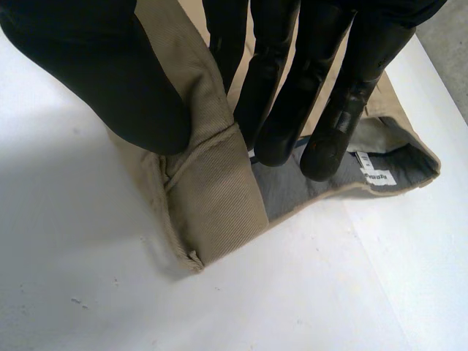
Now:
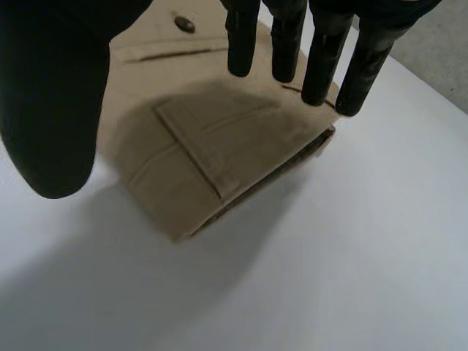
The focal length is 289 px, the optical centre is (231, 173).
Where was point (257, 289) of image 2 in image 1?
[310, 307]
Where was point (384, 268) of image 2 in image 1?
[403, 326]
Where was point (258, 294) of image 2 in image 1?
[310, 311]
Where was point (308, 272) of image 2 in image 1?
[348, 307]
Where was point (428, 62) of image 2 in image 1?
out of view
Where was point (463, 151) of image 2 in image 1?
out of view
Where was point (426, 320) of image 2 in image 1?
out of view
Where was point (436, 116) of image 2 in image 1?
out of view
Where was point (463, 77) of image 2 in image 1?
out of view
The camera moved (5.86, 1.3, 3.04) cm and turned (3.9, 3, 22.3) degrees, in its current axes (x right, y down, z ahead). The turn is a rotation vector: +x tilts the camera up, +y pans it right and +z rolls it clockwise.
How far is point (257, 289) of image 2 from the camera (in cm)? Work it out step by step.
Match in image 1: (310, 307)
Lens distortion: small
With the camera's turn undone = (310, 307) rotated by (-3.9, -3, -22.3) degrees = (345, 290)
Parallax in x = 345 - 257 = 88 px
Pixels from centre = 345 - 231 = 114 px
Depth = (focal length * move right - pixels from centre * move ahead) / parallax = (289 * 5.86 - 114 * 3.04) / 88 = (1693.54 - 346.56) / 88 = 1346.98 / 88 = 15.3 cm
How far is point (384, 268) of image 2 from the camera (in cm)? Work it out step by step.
Match in image 1: (403, 326)
Lens distortion: small
With the camera's turn undone = (403, 326) rotated by (-3.9, -3, -22.3) degrees = (436, 271)
Parallax in x = 436 - 384 = 52 px
Pixels from centre = 436 - 231 = 205 px
Depth = (focal length * move right - pixels from centre * move ahead) / parallax = (289 * 5.86 - 205 * 3.04) / 52 = (1693.54 - 623.2) / 52 = 1070.34 / 52 = 20.6 cm
